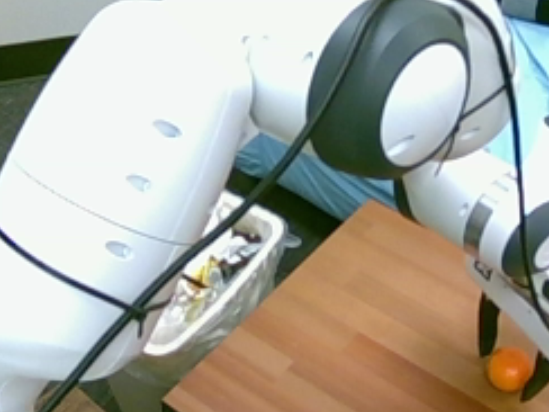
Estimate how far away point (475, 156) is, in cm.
86.9
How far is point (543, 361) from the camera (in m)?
0.99
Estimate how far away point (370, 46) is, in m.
0.46
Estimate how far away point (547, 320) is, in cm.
95.6
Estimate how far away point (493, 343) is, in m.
1.09
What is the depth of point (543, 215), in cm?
81.3
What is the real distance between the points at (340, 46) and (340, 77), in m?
0.02
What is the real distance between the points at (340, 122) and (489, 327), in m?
0.66
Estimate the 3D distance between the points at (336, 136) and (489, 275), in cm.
60.6
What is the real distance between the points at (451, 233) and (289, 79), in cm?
41.9
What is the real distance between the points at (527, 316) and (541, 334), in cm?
2.7
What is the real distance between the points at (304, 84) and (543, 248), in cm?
42.3
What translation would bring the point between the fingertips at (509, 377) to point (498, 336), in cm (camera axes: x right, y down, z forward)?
-1.1, -4.8, 1.3
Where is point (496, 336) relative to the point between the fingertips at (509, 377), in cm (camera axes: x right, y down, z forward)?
-1.4, -4.8, 1.1
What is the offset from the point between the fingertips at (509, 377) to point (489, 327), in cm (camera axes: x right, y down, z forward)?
-2.5, -6.0, -0.2
